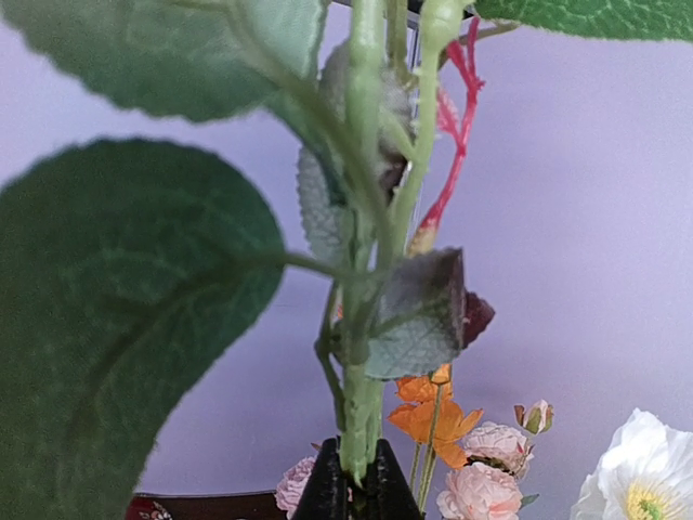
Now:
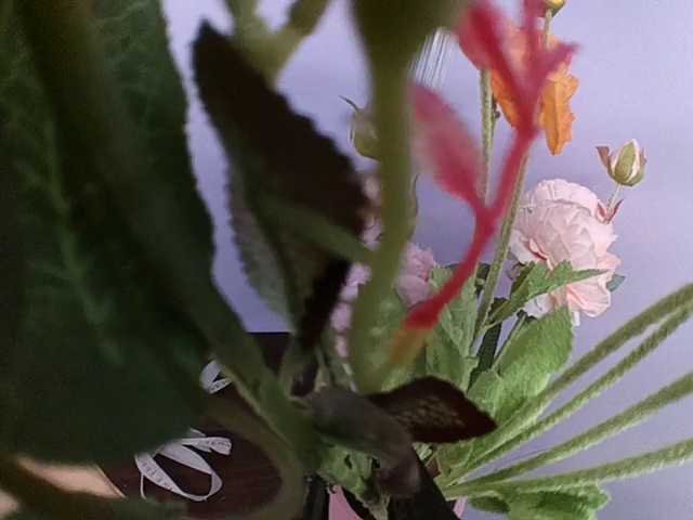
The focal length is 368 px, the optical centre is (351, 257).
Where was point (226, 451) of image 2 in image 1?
out of view
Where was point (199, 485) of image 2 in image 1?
out of view
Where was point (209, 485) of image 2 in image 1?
out of view
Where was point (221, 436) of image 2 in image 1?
out of view
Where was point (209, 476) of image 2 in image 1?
out of view
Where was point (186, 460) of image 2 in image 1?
out of view
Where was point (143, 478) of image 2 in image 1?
out of view
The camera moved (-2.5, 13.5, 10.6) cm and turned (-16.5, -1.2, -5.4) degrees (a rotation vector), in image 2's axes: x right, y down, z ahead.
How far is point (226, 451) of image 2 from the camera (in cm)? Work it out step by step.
Same point in image 1: out of view, so can't triangulate
Depth by eye ≈ 42.5 cm
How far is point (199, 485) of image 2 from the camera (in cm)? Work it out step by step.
Same point in image 1: out of view, so can't triangulate
Depth by eye ≈ 37.7 cm
